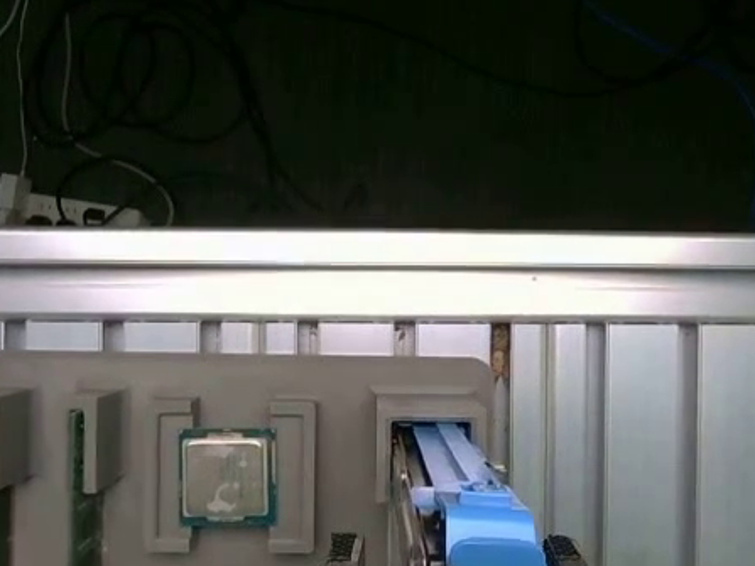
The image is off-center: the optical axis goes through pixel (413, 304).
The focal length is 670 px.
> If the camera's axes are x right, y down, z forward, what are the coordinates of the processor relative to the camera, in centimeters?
-7.1, 6.7, 25.2
